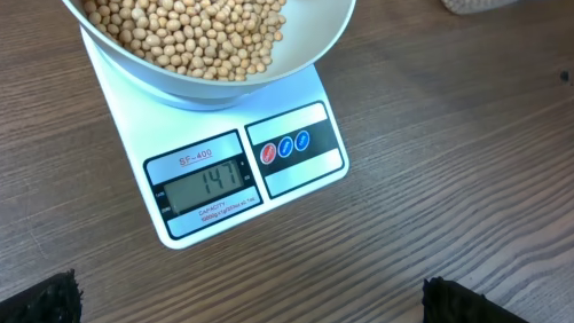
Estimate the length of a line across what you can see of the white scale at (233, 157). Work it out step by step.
Actual span ~ 15.0 cm
Opposite edges: (123, 143), (315, 70)
Span in pixels = sqrt((315 - 123)**2 + (143 - 70)**2) = 205 px
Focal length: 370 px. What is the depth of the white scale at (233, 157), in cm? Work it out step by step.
Depth = focal length * actual span / span in pixels = 370 * 15.0 / 205 = 27.1 cm
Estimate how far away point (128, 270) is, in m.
0.242
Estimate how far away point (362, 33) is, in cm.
33.5
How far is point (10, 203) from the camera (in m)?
0.228
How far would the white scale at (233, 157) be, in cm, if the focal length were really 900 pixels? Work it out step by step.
Depth = focal length * actual span / span in pixels = 900 * 15.0 / 205 = 65.9 cm
